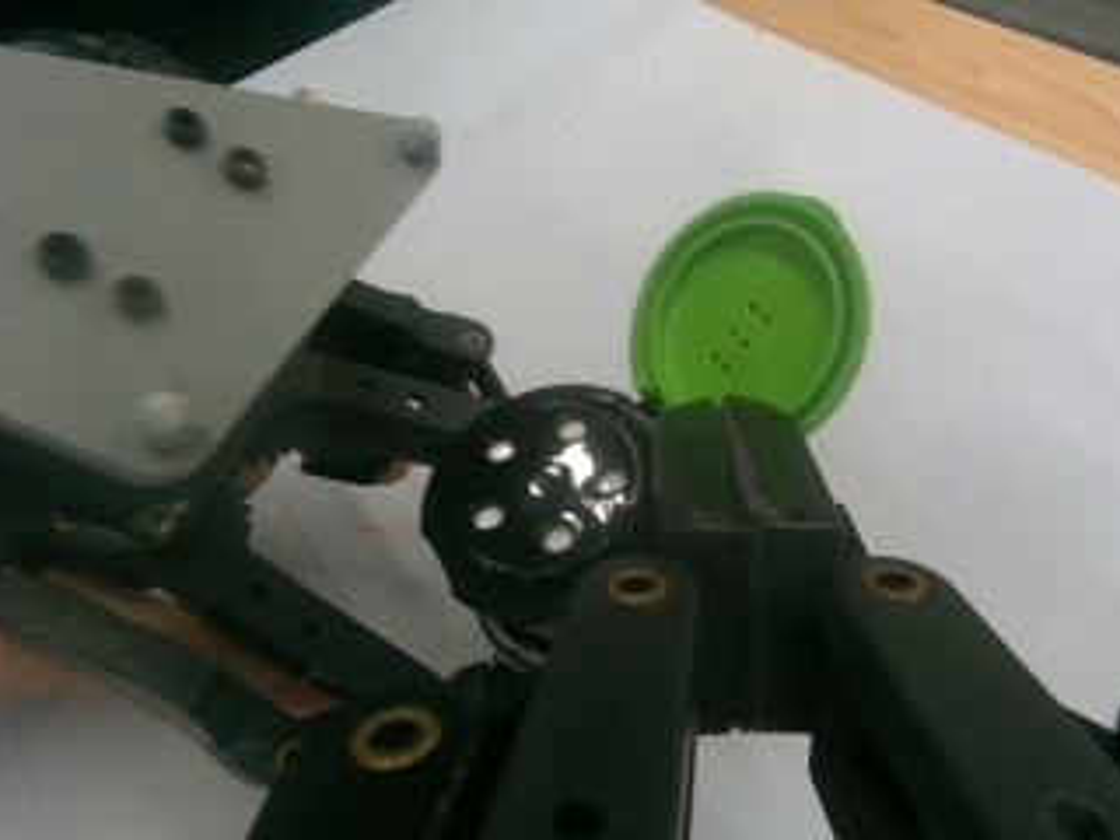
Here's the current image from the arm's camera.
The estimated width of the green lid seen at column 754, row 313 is 4 cm.
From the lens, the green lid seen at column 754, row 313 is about 12 cm away.
